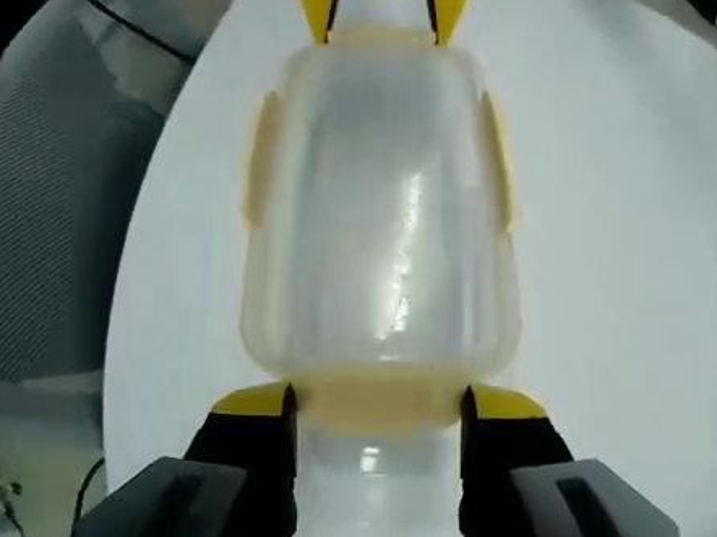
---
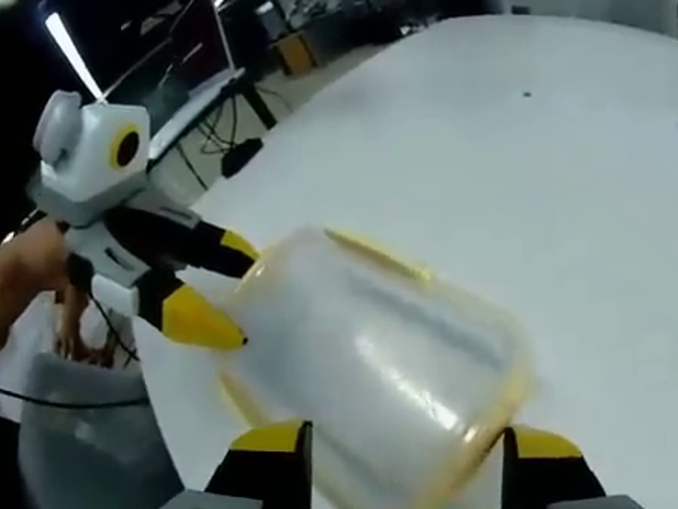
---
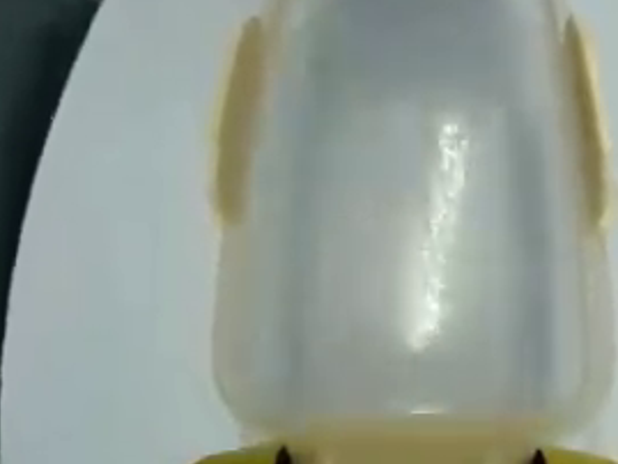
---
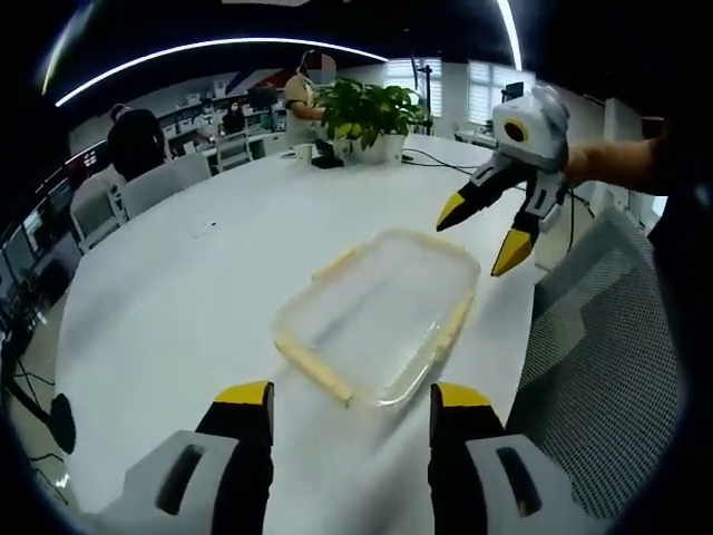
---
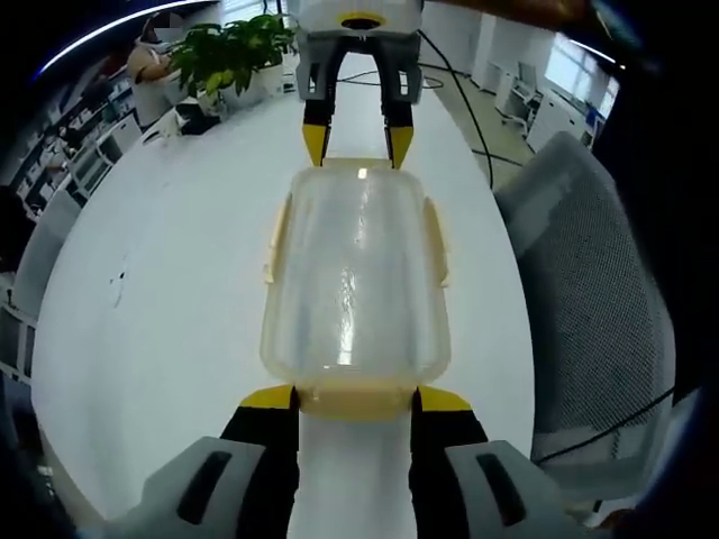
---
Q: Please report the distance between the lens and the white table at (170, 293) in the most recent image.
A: Close to 23.2 cm.
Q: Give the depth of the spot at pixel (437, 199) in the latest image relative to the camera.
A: Somewhere near 30.5 cm.
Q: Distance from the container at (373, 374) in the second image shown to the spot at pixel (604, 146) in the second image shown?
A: About 30.1 cm, straight-line.
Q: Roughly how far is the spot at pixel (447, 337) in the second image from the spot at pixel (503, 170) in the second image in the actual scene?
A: 17.1 cm or so.
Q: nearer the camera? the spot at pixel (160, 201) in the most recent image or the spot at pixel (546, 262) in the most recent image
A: The spot at pixel (546, 262) in the most recent image is the nearer one.
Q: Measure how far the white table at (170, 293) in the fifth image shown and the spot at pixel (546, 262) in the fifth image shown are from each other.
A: Around 49.7 cm, point to point.
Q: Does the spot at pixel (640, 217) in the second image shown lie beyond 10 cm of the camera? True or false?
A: true
